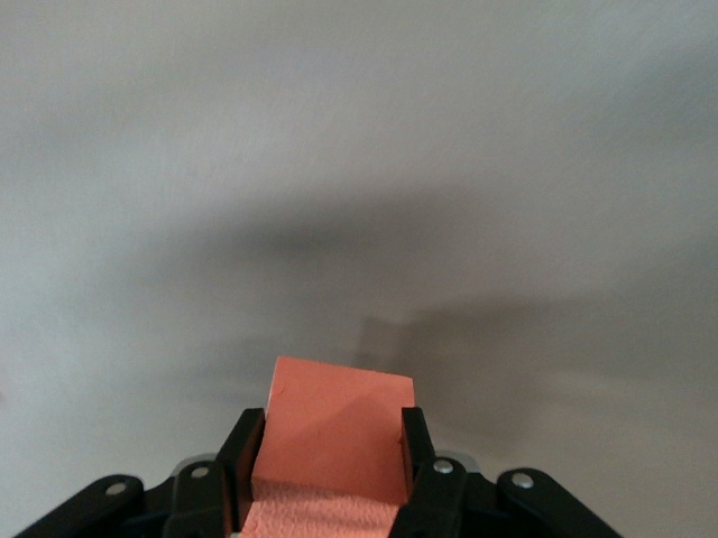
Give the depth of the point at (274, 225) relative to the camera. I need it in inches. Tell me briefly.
Somewhere near 9.1 inches.

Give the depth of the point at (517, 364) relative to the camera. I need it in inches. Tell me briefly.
Somewhere near 8.5 inches.

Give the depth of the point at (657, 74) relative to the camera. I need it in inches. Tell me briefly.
Somewhere near 6.3 inches.

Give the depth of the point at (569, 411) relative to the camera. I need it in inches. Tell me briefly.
Somewhere near 8.5 inches.

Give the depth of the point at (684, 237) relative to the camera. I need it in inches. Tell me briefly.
Somewhere near 6.9 inches.

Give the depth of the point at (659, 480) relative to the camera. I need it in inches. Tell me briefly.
Somewhere near 8.3 inches.

